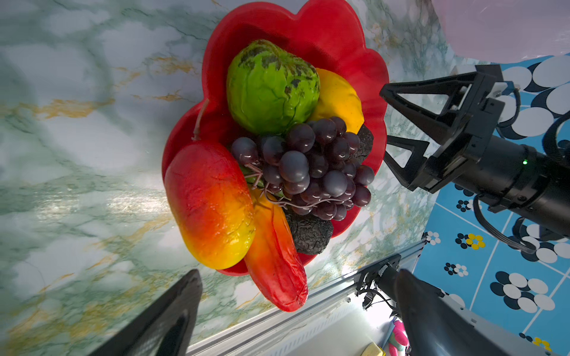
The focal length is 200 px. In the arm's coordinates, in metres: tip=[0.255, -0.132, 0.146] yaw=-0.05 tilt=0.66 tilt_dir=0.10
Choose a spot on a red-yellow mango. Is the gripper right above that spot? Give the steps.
Red-yellow mango: pixel (212, 203)
Spot straight below the gripper: (252, 229)
Offset right in the picture ≈ -0.019 m
Offset up in the picture ≈ 0.023 m
Picture right, in the arm's axes = (cos(yaw), sin(yaw)) = (cos(-0.05), sin(-0.05)) = (0.999, -0.050)
Picture up, in the arm's axes = (-sin(yaw), cos(yaw)) = (0.050, 0.999)
Move = offset right × picture right + offset up × picture up = -0.019 × (0.999, -0.050) + 0.023 × (0.050, 0.999) = (-0.018, 0.024) m
Goal = tip + move = (0.255, -0.132) + (-0.018, 0.024) = (0.237, -0.108) m
Length of the move = √((-0.018)² + 0.024²) = 0.030 m
Lined up (within 0.02 m)? 0.030 ≥ 0.02, so no
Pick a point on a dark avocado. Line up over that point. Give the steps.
Dark avocado: pixel (308, 230)
Spot straight below the gripper: (252, 229)
Offset right in the picture ≈ 0.052 m
Offset up in the picture ≈ -0.028 m
Picture right, in the arm's axes = (cos(yaw), sin(yaw)) = (cos(-0.05), sin(-0.05)) = (0.999, -0.050)
Picture up, in the arm's axes = (-sin(yaw), cos(yaw)) = (0.050, 0.999)
Move = offset right × picture right + offset up × picture up = 0.052 × (0.999, -0.050) + (-0.028) × (0.050, 0.999) = (0.051, -0.031) m
Goal = tip + move = (0.255, -0.132) + (0.051, -0.031) = (0.306, -0.163) m
Length of the move = √(0.051² + (-0.031)²) = 0.060 m
Lined up before moving (within 0.02 m)? 0.060 ≥ 0.02, so no
